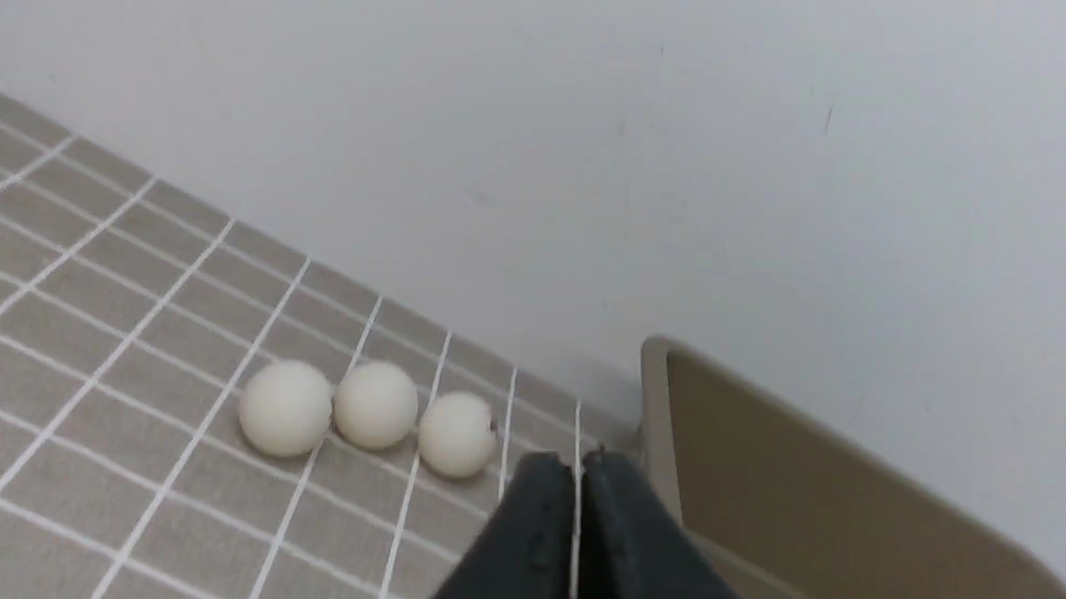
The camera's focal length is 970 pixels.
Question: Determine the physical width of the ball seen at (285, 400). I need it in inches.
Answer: 1.6 in.

